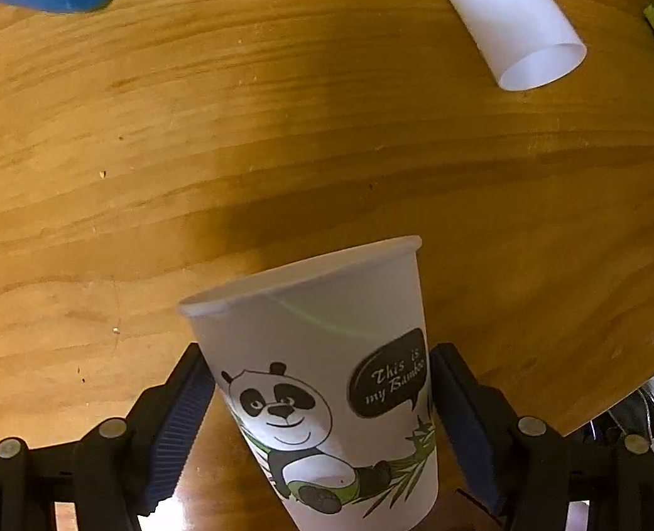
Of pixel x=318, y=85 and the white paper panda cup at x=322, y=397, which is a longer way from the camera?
Pixel x=318, y=85.

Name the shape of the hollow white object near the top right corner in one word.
Cylinder

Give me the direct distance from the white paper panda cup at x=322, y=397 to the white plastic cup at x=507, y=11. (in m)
About 0.206 m.

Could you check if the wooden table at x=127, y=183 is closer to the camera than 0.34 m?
yes

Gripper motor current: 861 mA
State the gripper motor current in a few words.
861 mA

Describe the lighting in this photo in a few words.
Warm, somewhat dim indoor light

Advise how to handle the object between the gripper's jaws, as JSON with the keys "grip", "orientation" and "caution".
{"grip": "gentle, from both sides", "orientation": "keep upright in case it holds liquid", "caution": "thin walls may crush if squeezed hard"}

